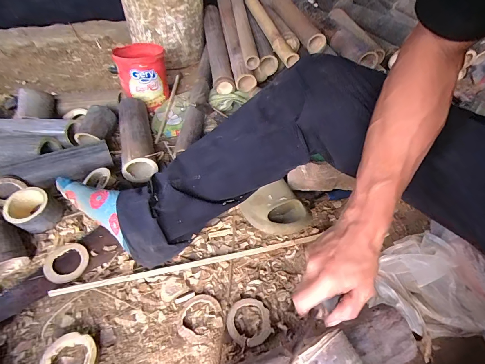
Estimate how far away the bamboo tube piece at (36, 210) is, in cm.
52.0
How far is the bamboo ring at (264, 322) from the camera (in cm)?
43.7
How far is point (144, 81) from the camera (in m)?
0.772
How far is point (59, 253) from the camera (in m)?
0.490
